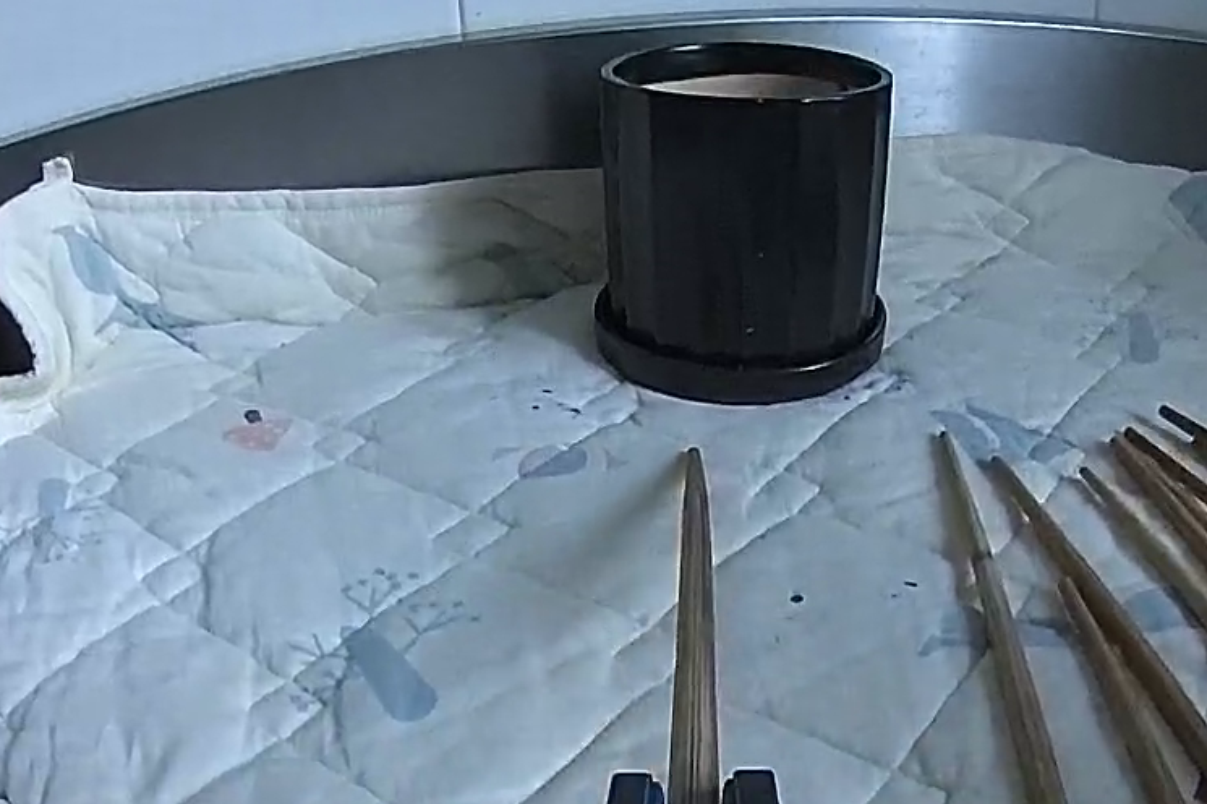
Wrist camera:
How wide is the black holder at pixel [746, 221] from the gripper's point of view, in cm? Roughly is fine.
10 centimeters
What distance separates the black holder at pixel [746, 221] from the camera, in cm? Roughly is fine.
31 centimeters
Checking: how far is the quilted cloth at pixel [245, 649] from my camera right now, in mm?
251 millimeters
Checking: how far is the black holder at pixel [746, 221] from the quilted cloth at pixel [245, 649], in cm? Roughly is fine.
20 centimeters
